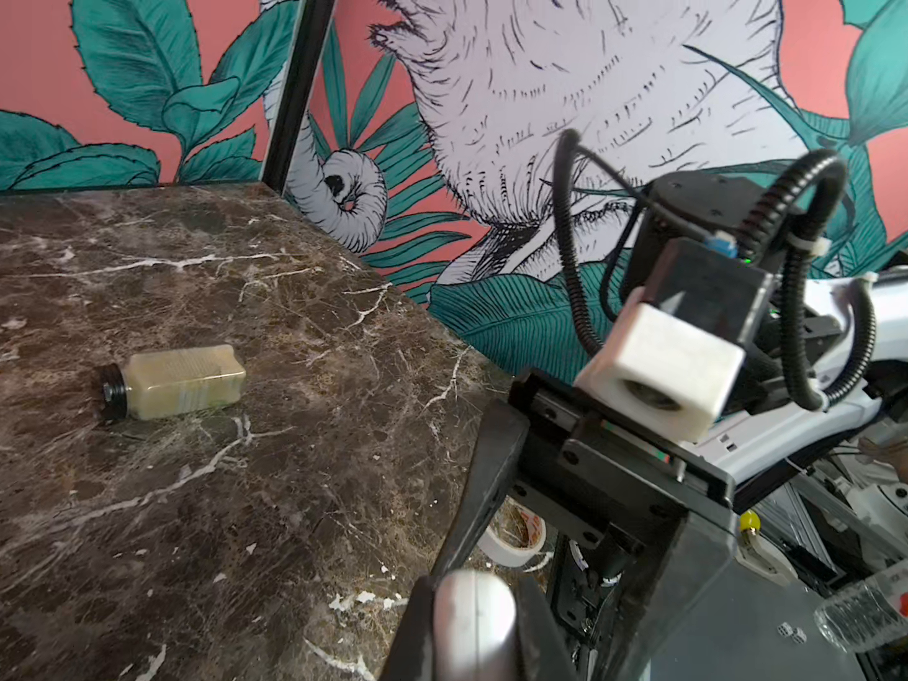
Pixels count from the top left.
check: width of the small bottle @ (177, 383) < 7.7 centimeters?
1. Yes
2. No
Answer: 1
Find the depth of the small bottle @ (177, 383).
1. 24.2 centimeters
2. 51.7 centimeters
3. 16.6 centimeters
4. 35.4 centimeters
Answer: 4
